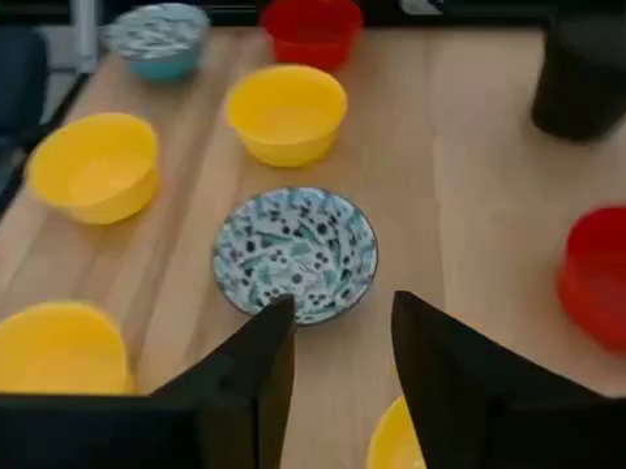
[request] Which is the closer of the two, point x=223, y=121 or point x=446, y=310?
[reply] point x=446, y=310
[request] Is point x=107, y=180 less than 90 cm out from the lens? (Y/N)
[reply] Y
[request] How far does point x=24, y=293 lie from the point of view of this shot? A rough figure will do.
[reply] 35 cm
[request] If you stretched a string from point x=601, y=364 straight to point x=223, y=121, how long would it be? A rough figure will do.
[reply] 41 cm
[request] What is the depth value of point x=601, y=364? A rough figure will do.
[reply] 30 cm
